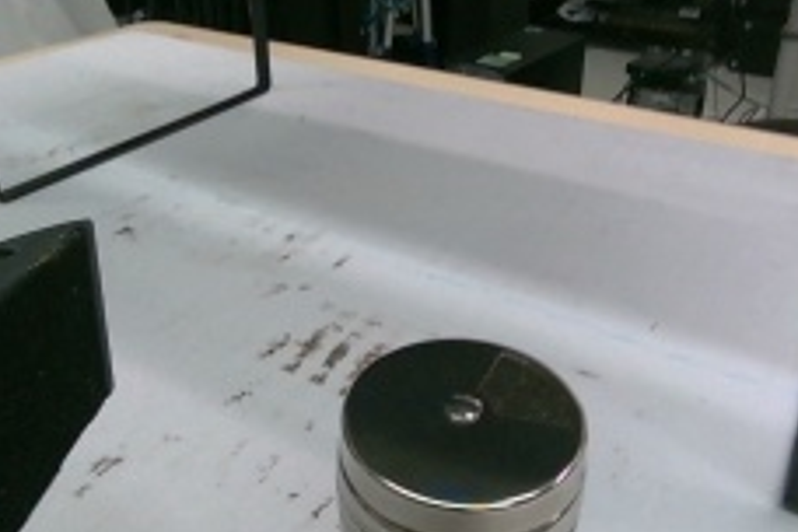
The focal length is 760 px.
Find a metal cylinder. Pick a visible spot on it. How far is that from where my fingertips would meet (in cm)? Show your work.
Where the fingertips would meet: pixel (462, 245), depth ≈ 11.2 cm
Metal cylinder: pixel (460, 418), depth ≈ 12.2 cm
Forward = object depth - fingertip depth = 12.2 - 11.2 = 1.0 cm
Right of the fingertips ≈ 0.1 cm
Down from the fingertips ≈ 2.8 cm
Total distance = sqrt(forward^2 + right^2 + down^2) = sqrt(1.0^2 + 0.1^2 + 2.8^2) = 3.0 cm
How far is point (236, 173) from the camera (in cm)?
39.9
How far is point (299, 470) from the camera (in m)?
0.216
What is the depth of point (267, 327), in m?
0.277
